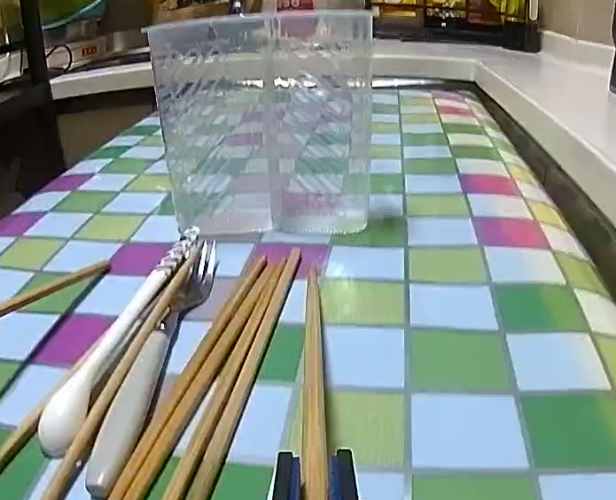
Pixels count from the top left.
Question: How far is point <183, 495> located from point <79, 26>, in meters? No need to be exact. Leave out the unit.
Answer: 1.42

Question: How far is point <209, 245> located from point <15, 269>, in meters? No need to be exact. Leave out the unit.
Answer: 0.15

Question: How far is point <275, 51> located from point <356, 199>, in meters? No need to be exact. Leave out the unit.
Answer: 0.12

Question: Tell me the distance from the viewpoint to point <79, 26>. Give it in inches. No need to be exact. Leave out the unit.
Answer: 51

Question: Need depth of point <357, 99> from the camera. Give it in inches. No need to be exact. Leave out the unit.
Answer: 14

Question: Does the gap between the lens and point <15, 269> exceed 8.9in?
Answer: Yes

